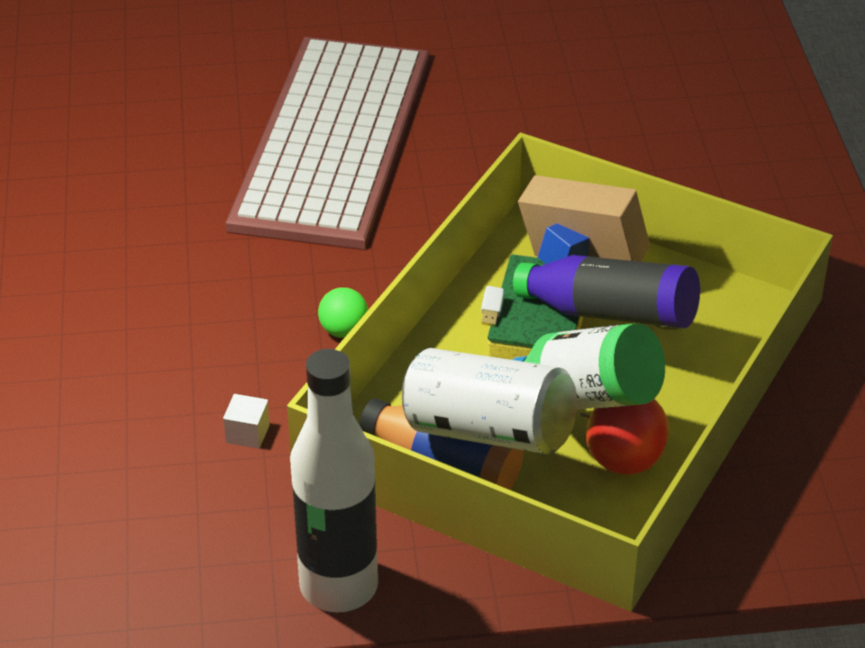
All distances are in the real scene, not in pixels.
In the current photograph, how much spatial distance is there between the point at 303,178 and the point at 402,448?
0.418 m

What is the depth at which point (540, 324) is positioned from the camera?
1.692 metres

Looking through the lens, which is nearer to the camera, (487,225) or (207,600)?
(207,600)

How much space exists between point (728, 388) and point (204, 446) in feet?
1.441

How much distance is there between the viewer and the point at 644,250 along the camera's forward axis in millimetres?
1736

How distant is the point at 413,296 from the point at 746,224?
11.81 inches

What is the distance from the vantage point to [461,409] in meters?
1.512

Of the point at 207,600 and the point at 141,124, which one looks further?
the point at 141,124

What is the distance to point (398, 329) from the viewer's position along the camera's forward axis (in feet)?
5.603

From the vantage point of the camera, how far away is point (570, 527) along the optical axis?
1.484 m

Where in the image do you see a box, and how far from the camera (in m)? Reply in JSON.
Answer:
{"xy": [587, 216], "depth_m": 1.703}

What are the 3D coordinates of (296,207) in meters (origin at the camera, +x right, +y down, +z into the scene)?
(-0.124, -0.107, 1.835)

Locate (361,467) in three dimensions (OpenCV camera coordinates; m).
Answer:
(-0.050, 0.102, 1.420)

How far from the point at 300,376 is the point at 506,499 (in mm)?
272

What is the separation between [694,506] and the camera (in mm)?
1583

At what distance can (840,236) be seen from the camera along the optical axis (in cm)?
183.0

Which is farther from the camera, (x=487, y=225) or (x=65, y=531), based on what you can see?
(x=487, y=225)

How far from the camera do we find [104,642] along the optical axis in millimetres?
1489
